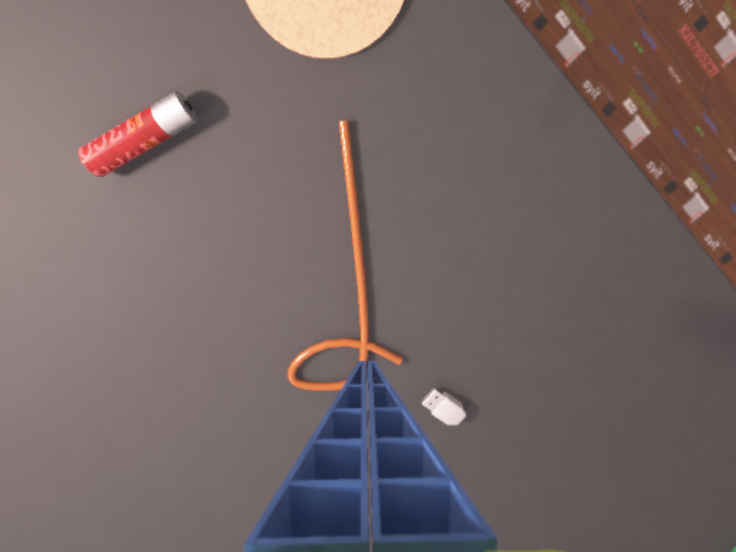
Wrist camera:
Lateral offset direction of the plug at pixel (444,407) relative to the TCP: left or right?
right
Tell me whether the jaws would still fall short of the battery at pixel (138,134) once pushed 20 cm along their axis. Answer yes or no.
no
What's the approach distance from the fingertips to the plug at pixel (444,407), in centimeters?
11 cm
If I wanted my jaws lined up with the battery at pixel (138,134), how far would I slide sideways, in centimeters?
left: 12 cm
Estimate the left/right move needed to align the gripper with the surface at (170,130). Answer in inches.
left: 4 in
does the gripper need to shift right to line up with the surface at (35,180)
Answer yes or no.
no
